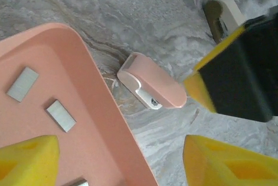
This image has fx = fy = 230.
How long is the staples seen at <60, 115> from one end to the other? Tell me briefly.
A ruler laid along the staples seen at <60, 115> would read about 0.026m.
How wide do my fingers need to spread to hold the staples seen at <60, 115>? Tell me briefly.
The staples seen at <60, 115> has a width of 0.012m.
